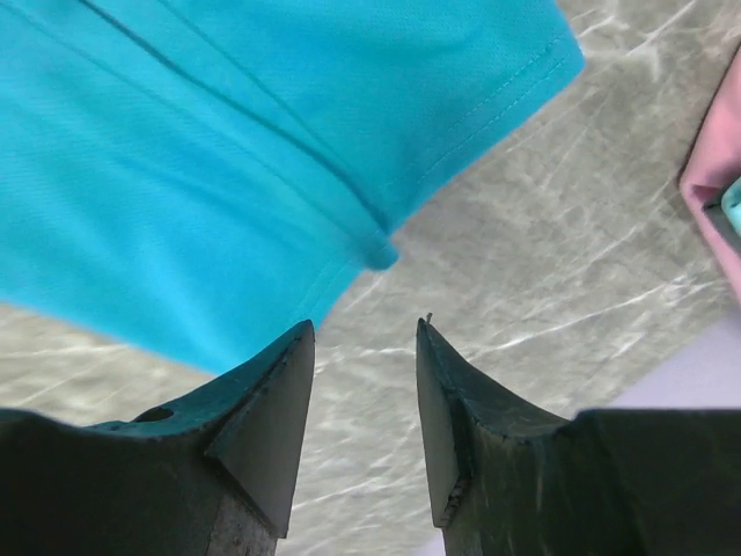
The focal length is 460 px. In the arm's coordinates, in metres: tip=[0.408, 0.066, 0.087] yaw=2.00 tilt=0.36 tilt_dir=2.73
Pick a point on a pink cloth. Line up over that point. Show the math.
Pink cloth: pixel (713, 168)
Spot straight below the gripper: (326, 225)
Offset right in the image ≈ 0.193 m
Offset up in the image ≈ 0.011 m
Image right, in the arm's axes = (cos(yaw), sin(yaw)) = (cos(2.00), sin(2.00)) = (-0.416, 0.909)
Image up, in the arm's axes = (-sin(yaw), cos(yaw)) = (-0.909, -0.416)
Move = offset right × image right + offset up × image up = 0.193 × (-0.416, 0.909) + 0.011 × (-0.909, -0.416) = (-0.090, 0.171) m
Goal = tip + move = (0.408, 0.066) + (-0.090, 0.171) = (0.318, 0.237) m
Distance to move = √((-0.090)² + 0.171²) = 0.193 m
Lined up already (within 0.02 m)? 0.193 ≥ 0.02, so no
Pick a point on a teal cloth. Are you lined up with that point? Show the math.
Teal cloth: pixel (214, 159)
Spot straight below the gripper: (326, 225)
Offset right in the image ≈ -0.042 m
Offset up in the image ≈ 0.037 m
Image right, in the arm's axes = (cos(yaw), sin(yaw)) = (cos(2.00), sin(2.00)) = (-0.416, 0.909)
Image up, in the arm's axes = (-sin(yaw), cos(yaw)) = (-0.909, -0.416)
Move = offset right × image right + offset up × image up = -0.042 × (-0.416, 0.909) + 0.037 × (-0.909, -0.416) = (-0.016, -0.054) m
Goal = tip + move = (0.408, 0.066) + (-0.016, -0.054) = (0.392, 0.012) m
Distance to move = √((-0.016)² + (-0.054)²) = 0.056 m
Lined up (within 0.02 m)? 0.056 ≥ 0.02, so no
